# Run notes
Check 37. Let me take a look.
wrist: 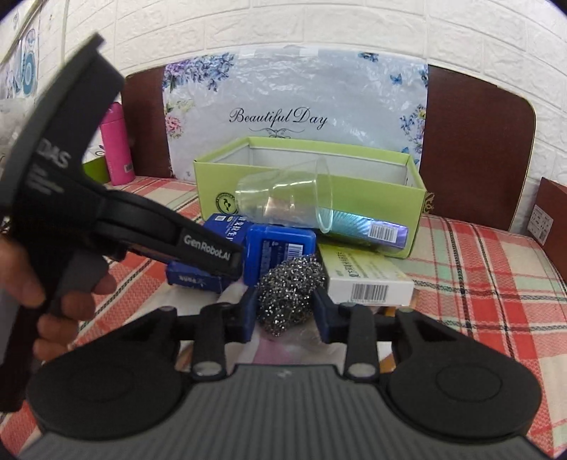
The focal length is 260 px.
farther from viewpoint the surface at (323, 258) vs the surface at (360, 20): The surface at (360, 20).
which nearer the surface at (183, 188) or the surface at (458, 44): The surface at (458, 44).
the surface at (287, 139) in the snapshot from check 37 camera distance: 41.8 cm.
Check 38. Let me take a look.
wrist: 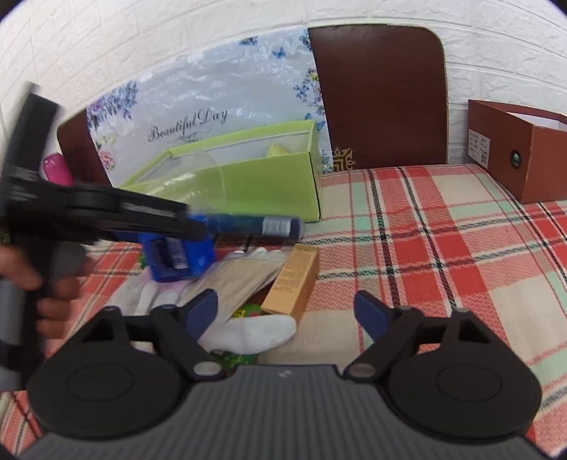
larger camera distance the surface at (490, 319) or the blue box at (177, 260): The blue box at (177, 260).
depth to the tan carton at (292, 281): 20.7 cm.
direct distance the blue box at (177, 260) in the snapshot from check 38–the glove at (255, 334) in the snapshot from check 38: 10.5 cm.
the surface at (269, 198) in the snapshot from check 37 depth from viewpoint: 22.6 cm.
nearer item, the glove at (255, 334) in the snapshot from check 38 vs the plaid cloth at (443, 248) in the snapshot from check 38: The glove.
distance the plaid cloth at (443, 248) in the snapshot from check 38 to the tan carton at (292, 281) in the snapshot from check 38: 16.2 cm.
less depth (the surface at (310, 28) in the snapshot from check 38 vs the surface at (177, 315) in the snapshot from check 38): The surface at (177, 315) in the snapshot from check 38.
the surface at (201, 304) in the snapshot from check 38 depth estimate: 10.9 cm.
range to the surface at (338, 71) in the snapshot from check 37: 34.2 cm.
